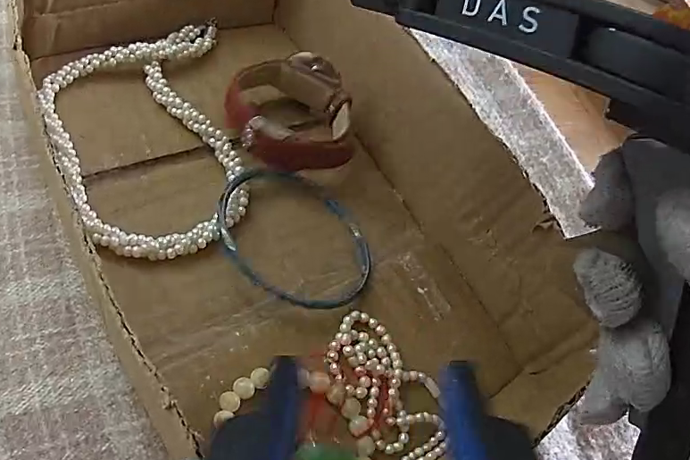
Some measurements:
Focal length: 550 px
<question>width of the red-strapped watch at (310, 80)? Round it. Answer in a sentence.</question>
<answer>Side to side, the width of the red-strapped watch at (310, 80) is about 6 cm.</answer>
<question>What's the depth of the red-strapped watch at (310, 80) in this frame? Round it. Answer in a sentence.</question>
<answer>Measured from the camera, the red-strapped watch at (310, 80) is 26 cm away.</answer>
